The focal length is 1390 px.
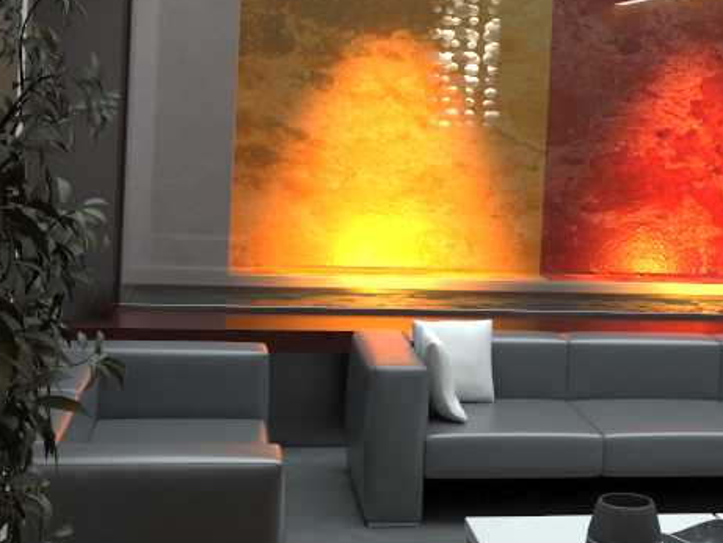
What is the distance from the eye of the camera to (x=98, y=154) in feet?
22.2

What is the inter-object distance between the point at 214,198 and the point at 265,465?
3.25 m

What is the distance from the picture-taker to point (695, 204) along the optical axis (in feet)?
24.8

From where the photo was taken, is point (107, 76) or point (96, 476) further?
point (107, 76)

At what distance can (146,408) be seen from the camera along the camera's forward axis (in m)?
5.94

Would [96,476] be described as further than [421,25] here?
No

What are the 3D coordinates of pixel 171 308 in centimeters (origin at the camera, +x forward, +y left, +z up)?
(736, 96, -18)

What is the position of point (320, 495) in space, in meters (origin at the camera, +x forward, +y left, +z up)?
(6.25, 0.17, -0.97)

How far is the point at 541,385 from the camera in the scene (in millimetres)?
6484

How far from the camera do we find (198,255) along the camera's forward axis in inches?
289

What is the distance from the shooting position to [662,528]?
535 cm

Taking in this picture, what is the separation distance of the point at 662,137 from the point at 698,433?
85.2 inches

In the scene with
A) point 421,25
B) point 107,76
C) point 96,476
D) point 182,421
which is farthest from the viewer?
point 421,25

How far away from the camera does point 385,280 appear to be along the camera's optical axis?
24.5ft

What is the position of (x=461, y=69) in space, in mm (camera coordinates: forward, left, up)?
(7349, -530, 1071)

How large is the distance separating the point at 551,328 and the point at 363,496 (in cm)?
174

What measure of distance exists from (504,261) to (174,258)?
1727 millimetres

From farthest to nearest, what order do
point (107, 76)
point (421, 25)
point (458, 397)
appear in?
point (421, 25)
point (107, 76)
point (458, 397)

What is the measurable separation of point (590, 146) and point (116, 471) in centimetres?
400

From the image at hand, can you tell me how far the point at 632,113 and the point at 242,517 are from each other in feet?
13.2

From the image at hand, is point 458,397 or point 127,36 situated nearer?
point 458,397

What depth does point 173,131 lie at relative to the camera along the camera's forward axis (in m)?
7.25

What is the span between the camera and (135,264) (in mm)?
7325
